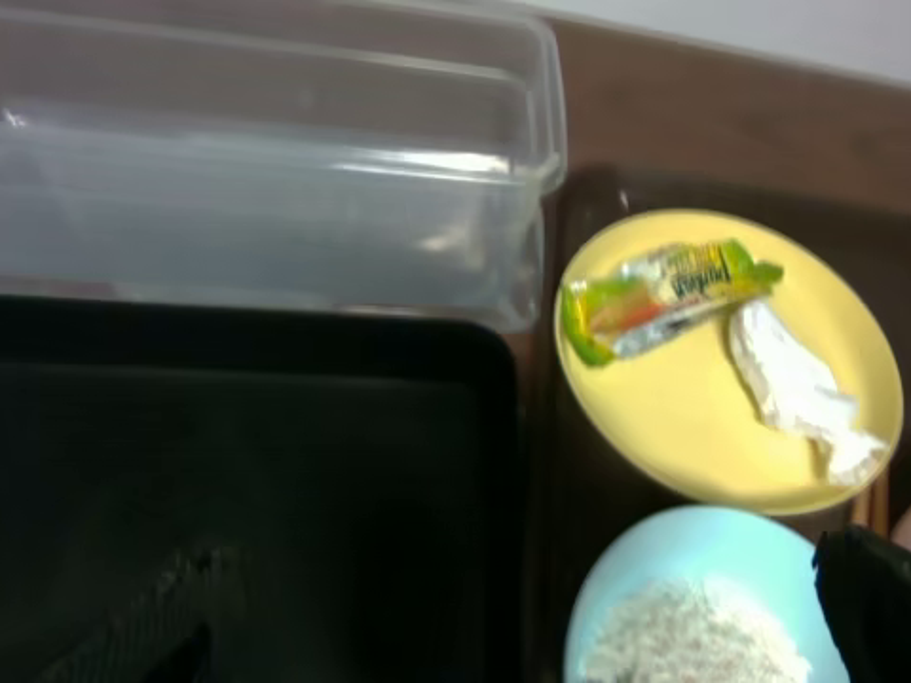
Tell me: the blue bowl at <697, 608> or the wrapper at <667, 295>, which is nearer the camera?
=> The blue bowl is closest.
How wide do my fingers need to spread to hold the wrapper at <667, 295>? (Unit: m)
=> About 0.049 metres across.
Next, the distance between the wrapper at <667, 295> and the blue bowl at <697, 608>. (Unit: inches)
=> Just about 6.3 inches.
